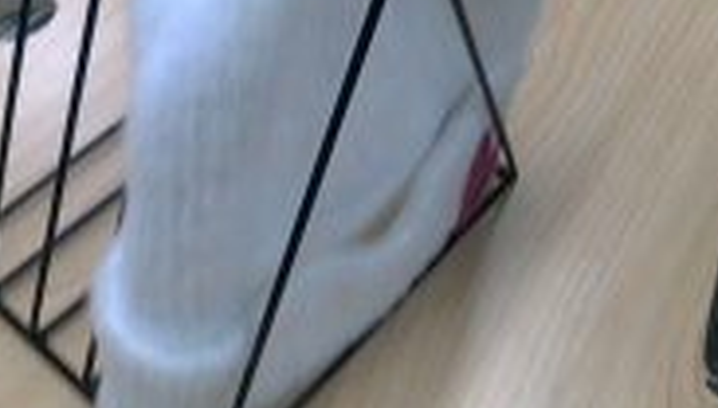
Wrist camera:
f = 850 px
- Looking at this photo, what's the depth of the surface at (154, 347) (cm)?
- 23.8 cm
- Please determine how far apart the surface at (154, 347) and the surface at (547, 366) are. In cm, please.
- 15.3 cm
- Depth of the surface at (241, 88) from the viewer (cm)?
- 20.4 cm
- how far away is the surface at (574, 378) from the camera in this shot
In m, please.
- 0.323 m
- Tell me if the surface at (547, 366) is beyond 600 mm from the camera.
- no
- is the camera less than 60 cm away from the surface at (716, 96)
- yes
